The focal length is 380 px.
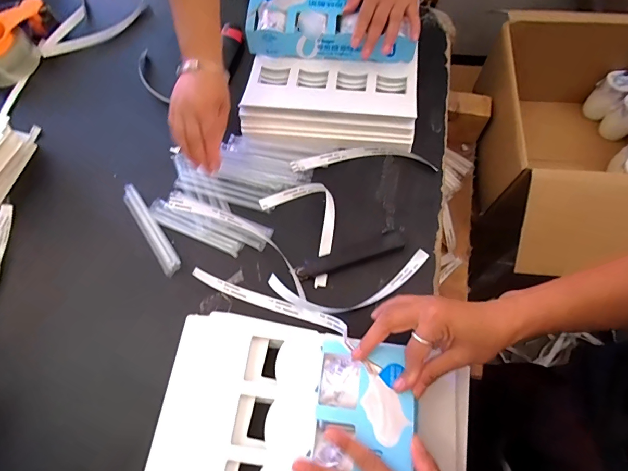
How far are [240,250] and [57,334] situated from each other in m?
0.251

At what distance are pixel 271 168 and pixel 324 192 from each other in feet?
0.290

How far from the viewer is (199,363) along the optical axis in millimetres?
431

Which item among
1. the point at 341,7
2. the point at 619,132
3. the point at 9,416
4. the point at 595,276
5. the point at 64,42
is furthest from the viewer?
the point at 619,132

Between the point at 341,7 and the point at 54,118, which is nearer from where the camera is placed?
the point at 341,7

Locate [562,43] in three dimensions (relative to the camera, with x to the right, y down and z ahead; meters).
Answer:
(0.482, -0.373, 0.741)

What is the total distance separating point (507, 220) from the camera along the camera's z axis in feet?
2.395

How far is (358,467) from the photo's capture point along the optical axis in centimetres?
34.5

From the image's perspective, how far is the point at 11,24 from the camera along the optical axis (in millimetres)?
648

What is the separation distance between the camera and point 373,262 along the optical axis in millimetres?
524

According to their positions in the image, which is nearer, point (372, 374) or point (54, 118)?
point (372, 374)

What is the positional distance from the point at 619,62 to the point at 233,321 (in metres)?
0.877

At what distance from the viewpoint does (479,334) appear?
14.11 inches

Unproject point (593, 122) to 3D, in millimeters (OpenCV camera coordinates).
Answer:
(609, -246, 831)

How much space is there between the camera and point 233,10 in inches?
29.47

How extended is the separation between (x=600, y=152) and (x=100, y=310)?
0.978m

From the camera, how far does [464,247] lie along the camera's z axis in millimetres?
662

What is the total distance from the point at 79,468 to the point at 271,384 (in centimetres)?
23.6

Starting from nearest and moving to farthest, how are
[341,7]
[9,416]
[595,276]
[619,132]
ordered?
1. [595,276]
2. [9,416]
3. [341,7]
4. [619,132]

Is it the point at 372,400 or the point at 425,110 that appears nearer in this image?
the point at 372,400

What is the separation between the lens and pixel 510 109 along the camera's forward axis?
2.080 ft

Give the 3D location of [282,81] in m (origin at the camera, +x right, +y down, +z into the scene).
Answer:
(-0.052, -0.255, 0.632)

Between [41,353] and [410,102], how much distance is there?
62.3cm
